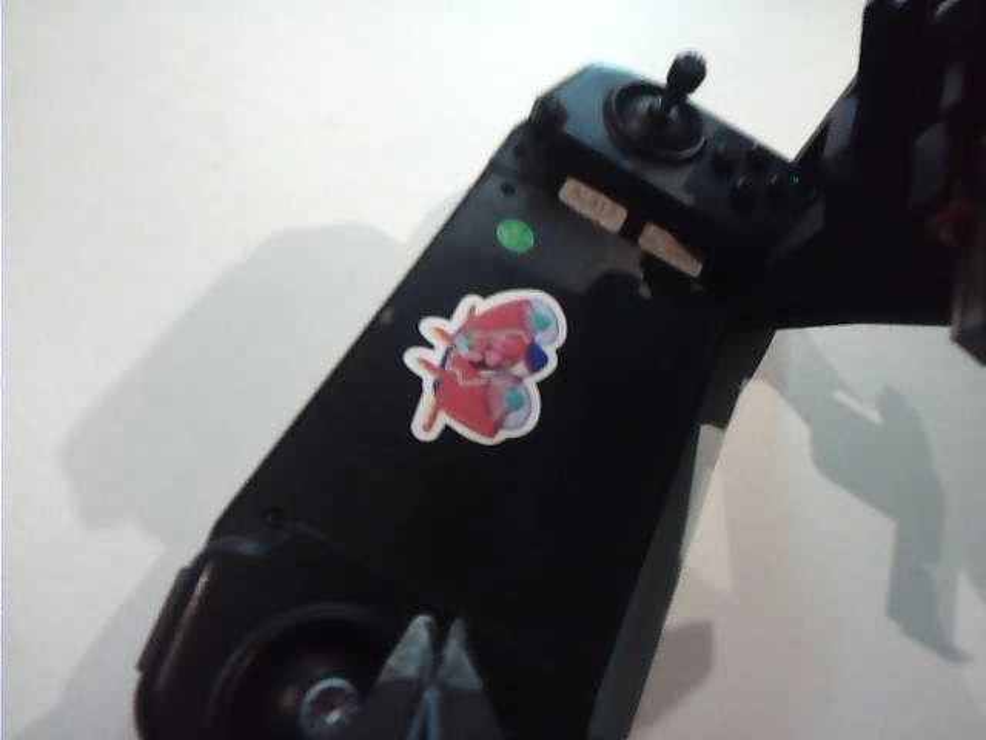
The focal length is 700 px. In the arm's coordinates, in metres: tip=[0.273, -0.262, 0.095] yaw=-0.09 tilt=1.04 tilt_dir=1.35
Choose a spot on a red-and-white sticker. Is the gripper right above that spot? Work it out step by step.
Red-and-white sticker: pixel (486, 364)
Spot straight below the gripper: (386, 697)
Offset right in the image ~ 0.012 m
Offset up in the image ~ 0.067 m
Image right, in the arm's axes = (cos(yaw), sin(yaw)) = (cos(-0.09), sin(-0.09)) = (0.996, -0.090)
Image up, in the arm's axes = (-sin(yaw), cos(yaw)) = (0.090, 0.996)
Move = offset right * image right + offset up * image up = 0.012 * (0.996, -0.090) + 0.067 * (0.090, 0.996) = (0.018, 0.066) m
Target = tip + move = (0.273, -0.262) + (0.018, 0.066) = (0.291, -0.196) m
Distance to move = sqrt(0.018**2 + 0.066**2) = 0.068 m
Lined up (within 0.02 m)? 0.068 >= 0.02, so no
